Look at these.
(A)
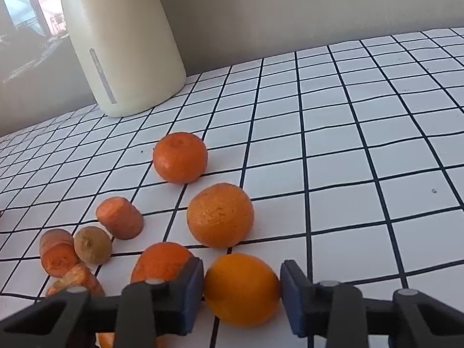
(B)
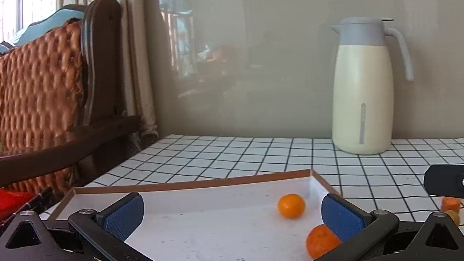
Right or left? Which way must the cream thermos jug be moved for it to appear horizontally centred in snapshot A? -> Right.
